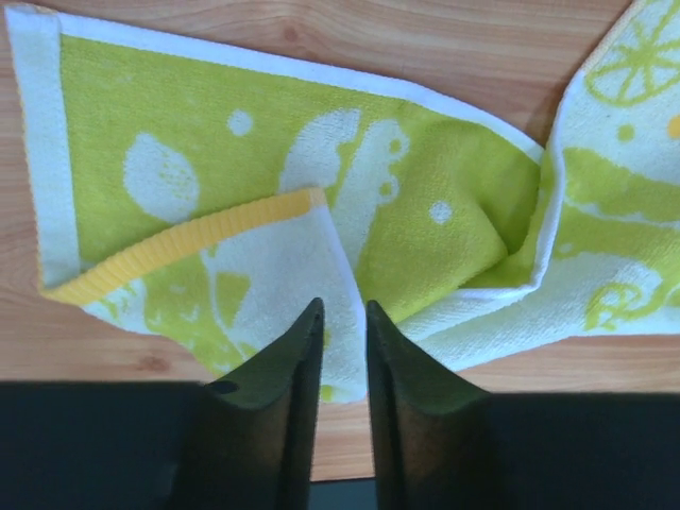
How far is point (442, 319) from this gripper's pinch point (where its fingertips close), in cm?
5.1

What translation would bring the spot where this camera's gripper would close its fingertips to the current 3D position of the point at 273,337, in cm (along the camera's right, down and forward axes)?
(-2.8, 1.1, 1.4)

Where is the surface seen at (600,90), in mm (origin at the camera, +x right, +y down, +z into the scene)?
(110, -73, 178)

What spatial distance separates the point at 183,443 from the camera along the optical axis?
0.101ft

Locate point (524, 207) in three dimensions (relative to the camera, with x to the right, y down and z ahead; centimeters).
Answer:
(8.5, -2.4, 19.9)

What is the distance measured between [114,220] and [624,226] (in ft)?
0.754

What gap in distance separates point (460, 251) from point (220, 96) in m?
0.117

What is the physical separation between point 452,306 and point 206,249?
107mm

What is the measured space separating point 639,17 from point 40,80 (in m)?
0.233

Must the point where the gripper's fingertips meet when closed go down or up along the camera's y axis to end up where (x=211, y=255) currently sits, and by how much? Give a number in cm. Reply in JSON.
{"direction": "up", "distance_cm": 2.2}

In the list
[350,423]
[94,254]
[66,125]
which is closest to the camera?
[66,125]

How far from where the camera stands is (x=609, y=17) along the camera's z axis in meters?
0.168

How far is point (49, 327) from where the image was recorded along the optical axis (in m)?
0.202

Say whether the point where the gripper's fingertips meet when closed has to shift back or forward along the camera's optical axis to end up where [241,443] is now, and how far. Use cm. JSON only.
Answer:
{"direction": "back", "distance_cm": 10.4}

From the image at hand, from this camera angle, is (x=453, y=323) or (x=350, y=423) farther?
(x=350, y=423)

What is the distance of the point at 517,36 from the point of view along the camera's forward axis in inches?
6.56

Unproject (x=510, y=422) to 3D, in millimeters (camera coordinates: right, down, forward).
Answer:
(13, 13, 32)

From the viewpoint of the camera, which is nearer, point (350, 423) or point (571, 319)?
point (571, 319)

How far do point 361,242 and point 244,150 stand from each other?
0.223 ft

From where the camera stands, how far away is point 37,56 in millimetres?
147

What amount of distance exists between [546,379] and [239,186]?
23.1cm

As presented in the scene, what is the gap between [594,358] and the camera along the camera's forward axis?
0.884 feet

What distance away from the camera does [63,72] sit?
0.494 feet

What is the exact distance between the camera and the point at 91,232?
180mm

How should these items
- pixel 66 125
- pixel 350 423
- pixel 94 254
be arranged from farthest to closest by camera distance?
pixel 350 423 → pixel 94 254 → pixel 66 125

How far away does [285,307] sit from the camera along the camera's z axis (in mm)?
164
